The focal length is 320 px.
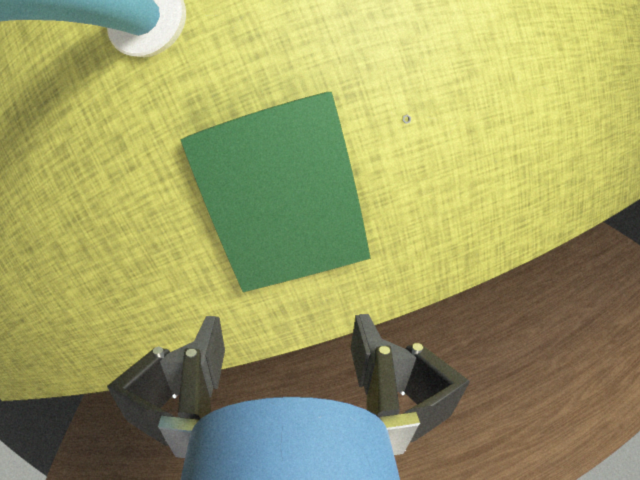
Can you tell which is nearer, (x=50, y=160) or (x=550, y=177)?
(x=50, y=160)

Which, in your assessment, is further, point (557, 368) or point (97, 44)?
point (557, 368)

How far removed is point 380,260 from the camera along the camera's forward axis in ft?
1.396

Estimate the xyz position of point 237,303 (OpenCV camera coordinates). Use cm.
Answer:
(-11.4, 8.9, 43.1)

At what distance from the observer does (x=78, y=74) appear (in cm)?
27.0

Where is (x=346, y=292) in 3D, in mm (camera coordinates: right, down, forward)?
(37, 72, 442)

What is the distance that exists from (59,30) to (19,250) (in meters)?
0.341

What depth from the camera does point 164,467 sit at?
1.919ft

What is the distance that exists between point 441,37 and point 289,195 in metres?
0.259

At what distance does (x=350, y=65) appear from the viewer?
1.033 ft

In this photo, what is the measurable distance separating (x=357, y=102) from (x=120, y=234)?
33.8cm

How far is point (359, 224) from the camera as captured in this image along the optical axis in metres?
0.359

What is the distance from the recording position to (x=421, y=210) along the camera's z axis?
40.0cm

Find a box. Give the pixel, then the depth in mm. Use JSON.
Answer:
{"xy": [280, 191], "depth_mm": 332}

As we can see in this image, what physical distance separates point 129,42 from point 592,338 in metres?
0.962

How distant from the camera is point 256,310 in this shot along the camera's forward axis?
44.0cm

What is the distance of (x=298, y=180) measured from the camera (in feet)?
1.080
